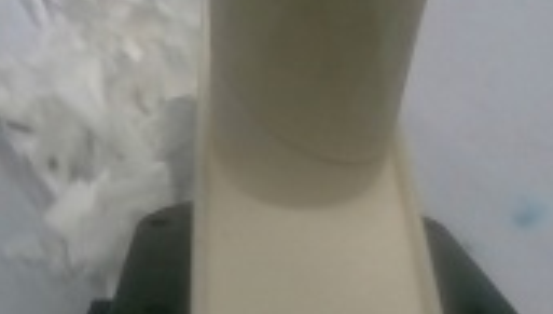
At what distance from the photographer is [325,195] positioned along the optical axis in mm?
92

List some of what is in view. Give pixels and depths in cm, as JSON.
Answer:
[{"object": "scraps", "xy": [85, 131], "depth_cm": 20.2}]

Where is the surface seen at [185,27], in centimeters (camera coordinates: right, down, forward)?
(-3.0, -4.2, 23.5)

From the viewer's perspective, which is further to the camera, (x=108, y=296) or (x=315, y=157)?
(x=108, y=296)

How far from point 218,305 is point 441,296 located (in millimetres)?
28

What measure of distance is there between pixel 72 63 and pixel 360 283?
157 millimetres

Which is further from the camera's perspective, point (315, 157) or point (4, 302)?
point (4, 302)

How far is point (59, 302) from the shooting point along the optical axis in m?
0.172

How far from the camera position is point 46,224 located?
0.186m

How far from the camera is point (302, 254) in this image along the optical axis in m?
0.087

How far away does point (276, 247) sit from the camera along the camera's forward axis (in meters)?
0.087

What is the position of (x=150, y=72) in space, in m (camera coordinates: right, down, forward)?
(-0.039, -0.025, 0.216)

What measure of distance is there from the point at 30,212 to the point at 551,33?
0.188 meters

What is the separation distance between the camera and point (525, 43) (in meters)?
0.256

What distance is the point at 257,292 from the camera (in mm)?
82

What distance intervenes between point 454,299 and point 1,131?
0.159 meters

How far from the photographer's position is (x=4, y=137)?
204 millimetres

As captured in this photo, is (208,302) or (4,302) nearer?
(208,302)
